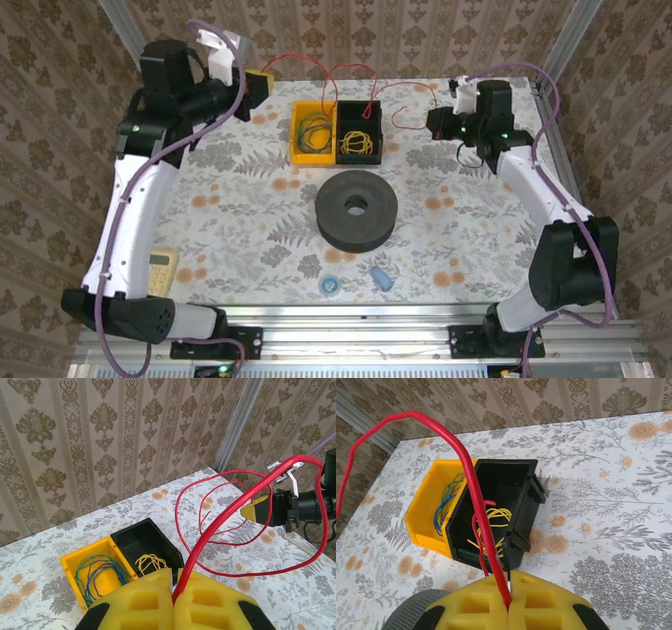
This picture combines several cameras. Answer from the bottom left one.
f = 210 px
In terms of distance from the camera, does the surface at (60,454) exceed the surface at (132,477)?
Nope.
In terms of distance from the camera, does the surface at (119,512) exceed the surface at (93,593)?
Yep.
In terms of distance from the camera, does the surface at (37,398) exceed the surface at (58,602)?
Nope.
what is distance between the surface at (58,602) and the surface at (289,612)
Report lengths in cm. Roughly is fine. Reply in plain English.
The distance from the surface at (58,602) to the surface at (289,612) is 57 cm.
